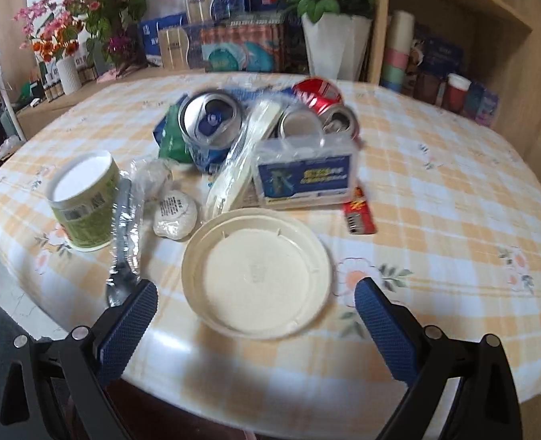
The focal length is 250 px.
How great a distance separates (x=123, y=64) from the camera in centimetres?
76.8

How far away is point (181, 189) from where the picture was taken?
0.220m

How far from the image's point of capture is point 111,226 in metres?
0.171

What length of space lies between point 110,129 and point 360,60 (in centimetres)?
56.1

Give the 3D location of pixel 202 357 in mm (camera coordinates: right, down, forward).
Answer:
(-39, 81, 124)

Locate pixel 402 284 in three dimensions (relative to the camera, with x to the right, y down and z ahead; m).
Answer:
(0.096, 0.046, 0.155)

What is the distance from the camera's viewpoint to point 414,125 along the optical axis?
340mm

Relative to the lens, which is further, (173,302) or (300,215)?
(300,215)

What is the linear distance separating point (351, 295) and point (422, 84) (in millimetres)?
612

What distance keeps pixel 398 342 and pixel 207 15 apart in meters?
0.891

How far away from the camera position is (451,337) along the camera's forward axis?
123 millimetres

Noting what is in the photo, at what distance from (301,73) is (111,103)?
0.494 m

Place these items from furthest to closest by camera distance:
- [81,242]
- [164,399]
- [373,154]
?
[373,154]
[81,242]
[164,399]

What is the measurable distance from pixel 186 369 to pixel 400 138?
1.178ft

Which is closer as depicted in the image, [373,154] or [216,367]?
[216,367]

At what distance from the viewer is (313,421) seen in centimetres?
10.1

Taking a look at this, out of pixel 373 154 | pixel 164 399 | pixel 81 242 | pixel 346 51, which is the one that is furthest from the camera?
pixel 346 51

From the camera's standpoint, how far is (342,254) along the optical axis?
0.569 ft

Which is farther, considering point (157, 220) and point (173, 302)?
point (157, 220)

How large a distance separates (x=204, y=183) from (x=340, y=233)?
130 millimetres

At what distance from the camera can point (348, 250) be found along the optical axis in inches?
6.92

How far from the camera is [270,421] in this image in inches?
4.18

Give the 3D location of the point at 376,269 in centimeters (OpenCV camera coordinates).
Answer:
(7.7, 3.6, 16.5)
